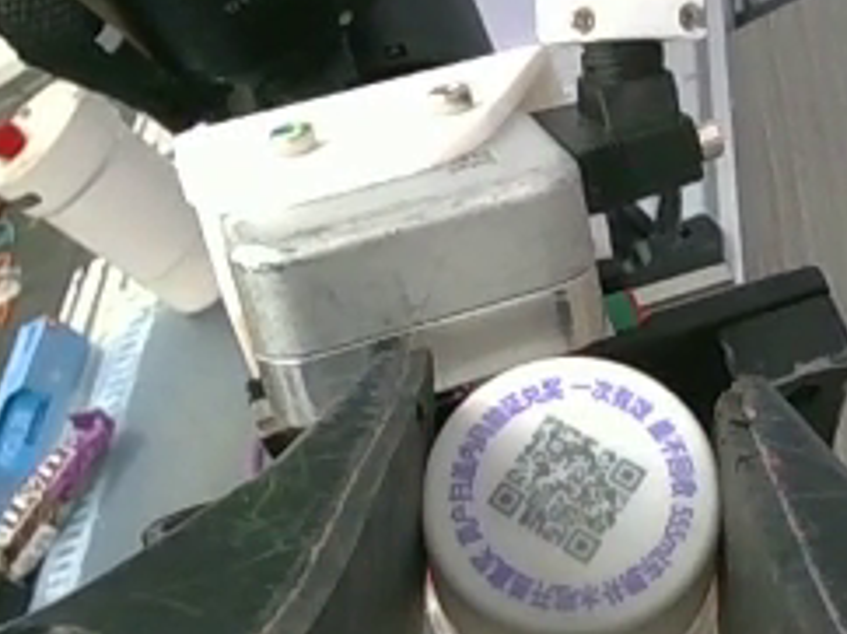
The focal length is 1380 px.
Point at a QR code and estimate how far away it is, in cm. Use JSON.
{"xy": [568, 488], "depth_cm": 13.3}
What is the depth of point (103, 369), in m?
0.948
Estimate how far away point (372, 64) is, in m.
0.244
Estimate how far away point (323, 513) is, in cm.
9.7
